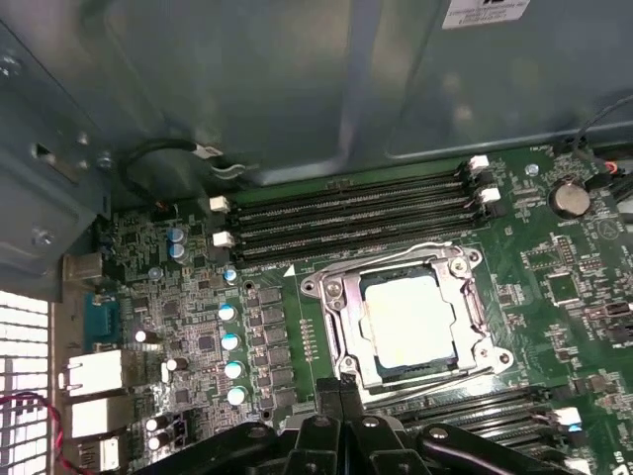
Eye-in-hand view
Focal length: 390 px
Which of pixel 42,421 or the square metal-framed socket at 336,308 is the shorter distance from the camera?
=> Pixel 42,421.
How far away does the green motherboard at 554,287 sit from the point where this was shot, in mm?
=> 217 mm.
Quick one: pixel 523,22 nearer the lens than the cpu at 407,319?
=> Yes.
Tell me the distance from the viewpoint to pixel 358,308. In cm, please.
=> 20.6 cm.
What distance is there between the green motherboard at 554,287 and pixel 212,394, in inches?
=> 7.6 in.
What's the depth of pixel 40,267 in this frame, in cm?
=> 16.3 cm.
